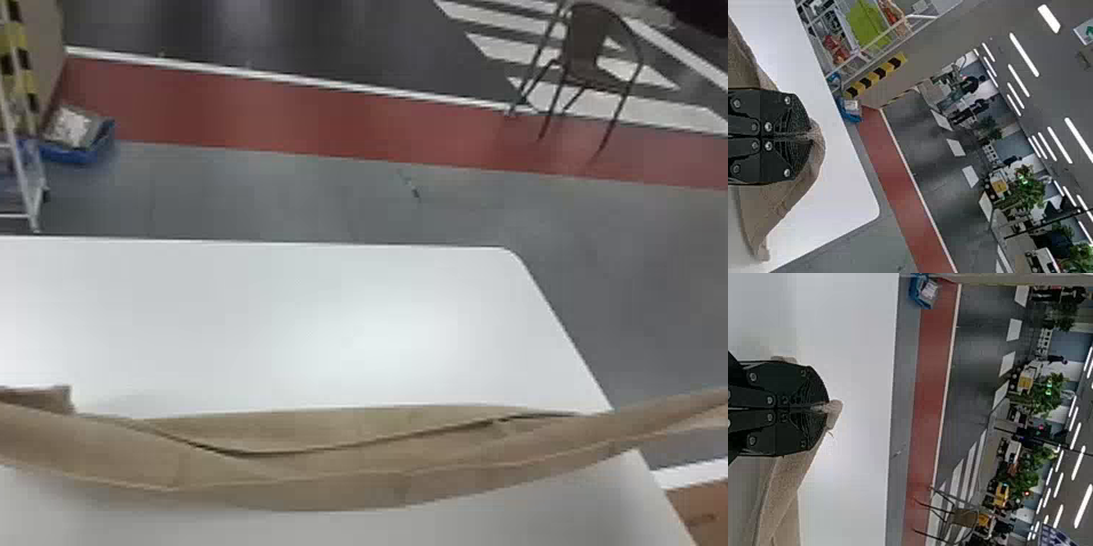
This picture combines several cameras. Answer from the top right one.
Prompt: Which is the far one, point (937, 212) or point (931, 99)?
(1) point (931, 99) (2) point (937, 212)
Response: (1)

Prompt: Compute the depth of point (919, 158) in camera coordinates.
(1) 4.1 meters (2) 2.4 meters
Response: (1)

Prompt: Looking from the camera, how much further away is point (982, 241) than point (898, 153)?
(1) 1.5 meters (2) 2.7 meters
Response: (1)

